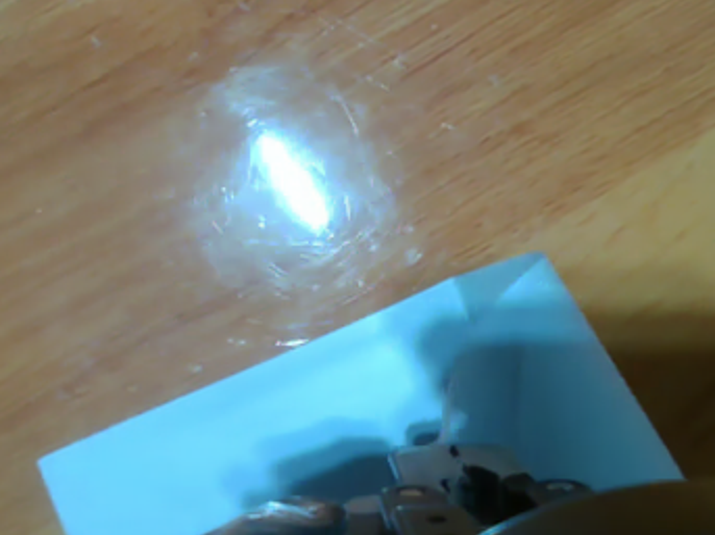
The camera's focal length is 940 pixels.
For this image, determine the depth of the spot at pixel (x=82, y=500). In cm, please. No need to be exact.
The spot at pixel (x=82, y=500) sits about 30 cm away.
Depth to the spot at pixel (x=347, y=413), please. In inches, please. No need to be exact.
That's 12 in.
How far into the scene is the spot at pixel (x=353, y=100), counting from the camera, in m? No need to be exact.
Close to 0.30 m.
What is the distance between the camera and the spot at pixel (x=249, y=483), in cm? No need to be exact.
Looks like 30 cm.
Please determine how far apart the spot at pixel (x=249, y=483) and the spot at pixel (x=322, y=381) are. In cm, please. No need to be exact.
About 4 cm, straight-line.
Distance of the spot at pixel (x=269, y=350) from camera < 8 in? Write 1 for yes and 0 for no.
0
